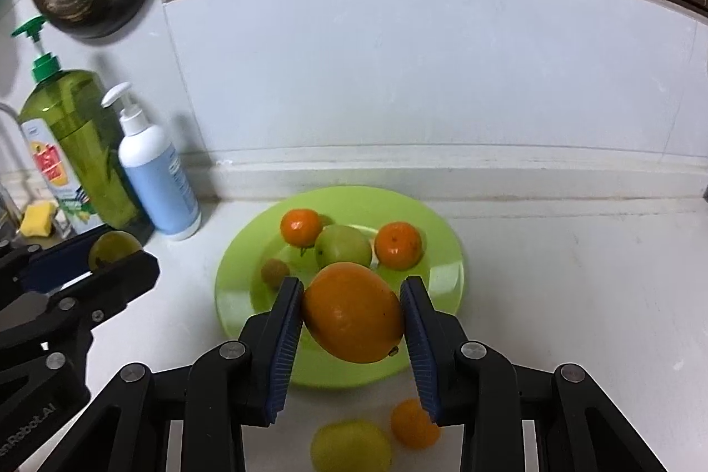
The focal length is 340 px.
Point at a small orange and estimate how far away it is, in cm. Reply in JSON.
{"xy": [414, 422], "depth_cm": 17.8}
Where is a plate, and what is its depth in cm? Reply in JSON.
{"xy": [235, 283], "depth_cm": 29.4}
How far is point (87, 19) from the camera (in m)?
0.254
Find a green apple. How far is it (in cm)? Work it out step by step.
Location: (343, 247)
Endpoints: (314, 246), (370, 245)
Size in pixels = √((370 − 314)² + (246 − 245)²) = 56 px
Actual size ≈ 4.7 cm
Distance from the camera = focal length × actual size ÷ size in pixels = 340 × 4.7 ÷ 56 = 28.5 cm
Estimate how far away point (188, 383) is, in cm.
6.3
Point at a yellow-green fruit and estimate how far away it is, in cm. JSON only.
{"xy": [350, 455], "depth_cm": 15.1}
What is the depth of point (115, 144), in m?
0.313
